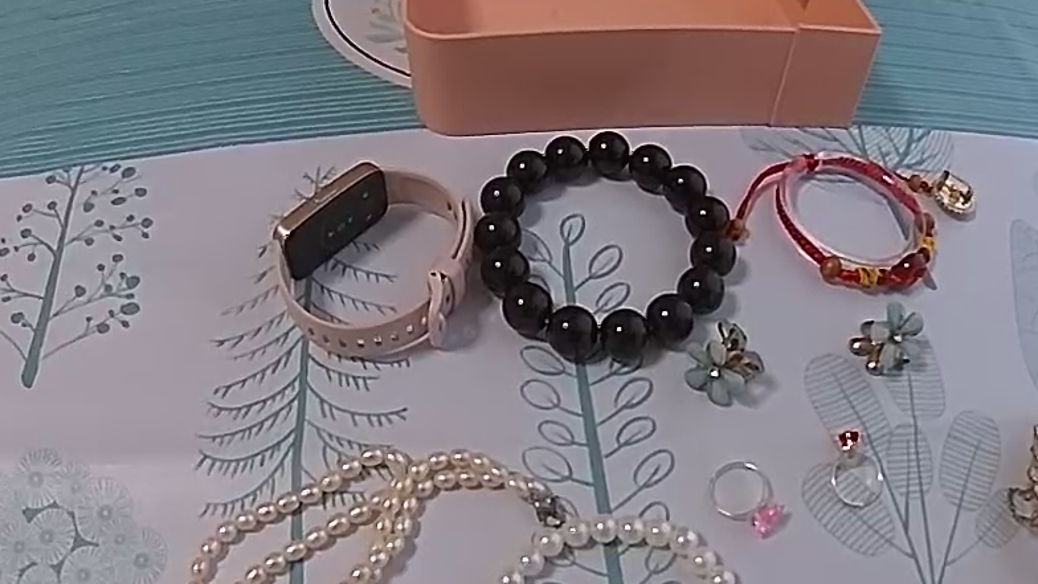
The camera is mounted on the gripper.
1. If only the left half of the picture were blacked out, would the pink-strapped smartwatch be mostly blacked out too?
Yes.
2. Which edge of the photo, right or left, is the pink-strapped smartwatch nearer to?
Left.
